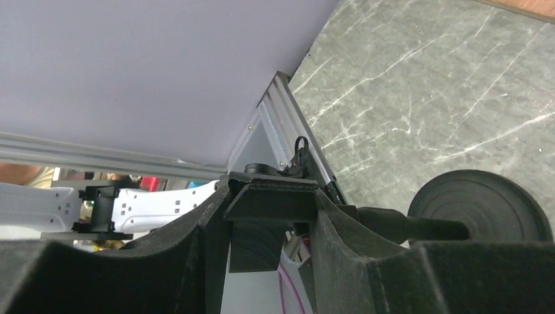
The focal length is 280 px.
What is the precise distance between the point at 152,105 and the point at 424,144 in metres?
0.481

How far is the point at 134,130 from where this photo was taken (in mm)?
581

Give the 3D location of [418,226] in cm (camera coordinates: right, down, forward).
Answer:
(9.8, 5.1, 20.3)

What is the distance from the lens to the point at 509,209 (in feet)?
0.722

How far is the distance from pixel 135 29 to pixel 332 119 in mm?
338

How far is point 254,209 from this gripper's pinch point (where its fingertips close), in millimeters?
30

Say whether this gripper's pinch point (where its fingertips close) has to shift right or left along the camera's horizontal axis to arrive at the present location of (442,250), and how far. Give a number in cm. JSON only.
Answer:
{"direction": "right", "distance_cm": 2.4}

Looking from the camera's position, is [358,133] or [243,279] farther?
[243,279]

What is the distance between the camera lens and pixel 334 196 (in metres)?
0.389

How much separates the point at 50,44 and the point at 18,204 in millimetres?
245

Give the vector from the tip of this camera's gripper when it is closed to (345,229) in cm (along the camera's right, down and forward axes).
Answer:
(2.5, 0.4, -6.2)

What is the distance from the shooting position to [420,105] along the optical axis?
0.310m

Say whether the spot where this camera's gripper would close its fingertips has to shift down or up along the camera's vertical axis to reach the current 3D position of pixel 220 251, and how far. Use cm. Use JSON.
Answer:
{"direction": "down", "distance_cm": 2.1}

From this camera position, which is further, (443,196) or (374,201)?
(374,201)

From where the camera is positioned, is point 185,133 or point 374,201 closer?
point 374,201

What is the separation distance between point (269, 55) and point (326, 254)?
19.74 inches

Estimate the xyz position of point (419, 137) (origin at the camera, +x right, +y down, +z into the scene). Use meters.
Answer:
(0.147, -0.019, 0.305)

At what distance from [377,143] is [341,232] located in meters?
0.285

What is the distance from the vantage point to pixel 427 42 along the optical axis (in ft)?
1.034

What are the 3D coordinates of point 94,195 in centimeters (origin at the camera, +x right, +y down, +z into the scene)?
(-29.0, 6.2, 43.4)

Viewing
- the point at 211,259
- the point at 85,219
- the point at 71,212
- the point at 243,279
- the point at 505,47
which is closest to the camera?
the point at 211,259

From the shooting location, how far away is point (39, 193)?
0.363 metres

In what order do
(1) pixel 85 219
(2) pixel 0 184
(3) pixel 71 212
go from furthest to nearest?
(1) pixel 85 219, (3) pixel 71 212, (2) pixel 0 184

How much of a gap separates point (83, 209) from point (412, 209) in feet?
1.523

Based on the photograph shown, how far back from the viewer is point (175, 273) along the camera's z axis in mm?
71

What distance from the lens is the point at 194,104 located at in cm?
57.6

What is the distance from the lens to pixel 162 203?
377mm
